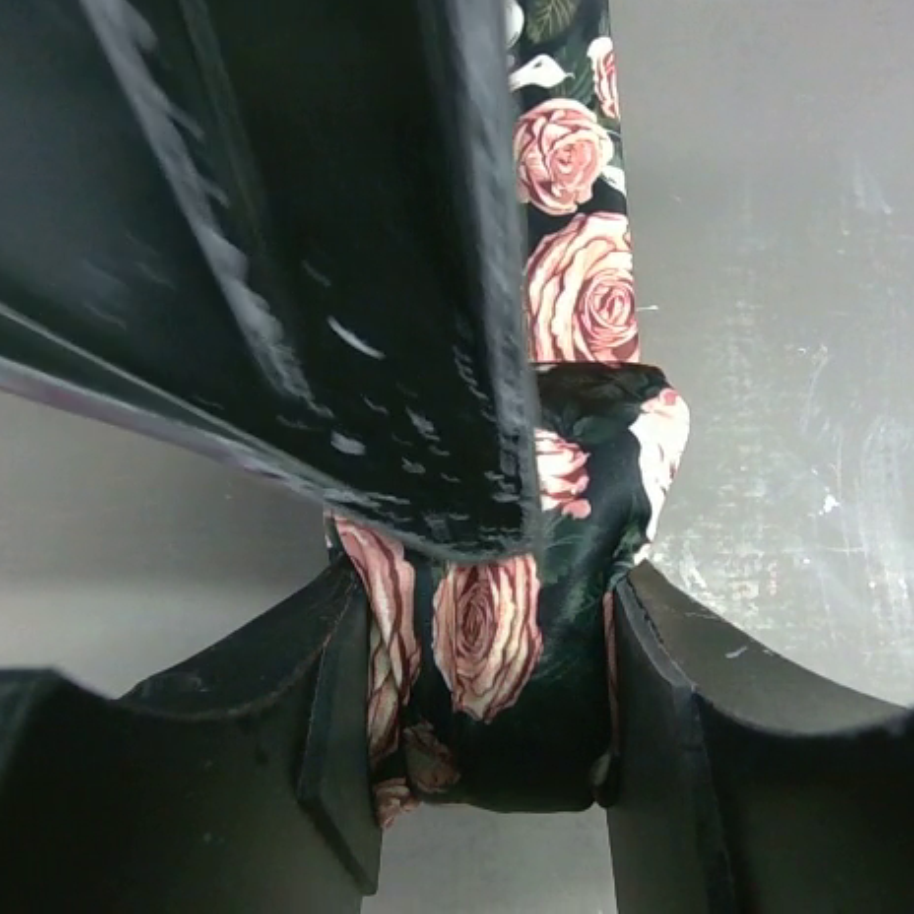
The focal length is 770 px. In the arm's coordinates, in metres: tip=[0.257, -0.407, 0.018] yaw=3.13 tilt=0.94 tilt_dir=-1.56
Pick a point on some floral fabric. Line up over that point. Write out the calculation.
Floral fabric: pixel (491, 706)
Where the gripper would land: (495, 541)
Offset right in the picture ≈ 0.001 m
Offset up in the picture ≈ -0.019 m
Picture right, in the arm's axes = (cos(yaw), sin(yaw)) = (cos(3.13), sin(3.13)) = (-1.000, 0.012)
Picture up, in the arm's axes = (-sin(yaw), cos(yaw)) = (-0.012, -1.000)
Move = offset right × picture right + offset up × picture up = 0.001 × (-1.000, 0.012) + (-0.019) × (-0.012, -1.000) = (-0.001, 0.019) m
Target = tip + move = (0.257, -0.407) + (-0.001, 0.019) = (0.256, -0.388) m
Length of the move = √((-0.001)² + 0.019²) = 0.019 m
Lined up already (within 0.02 m)? 0.019 < 0.02, so yes
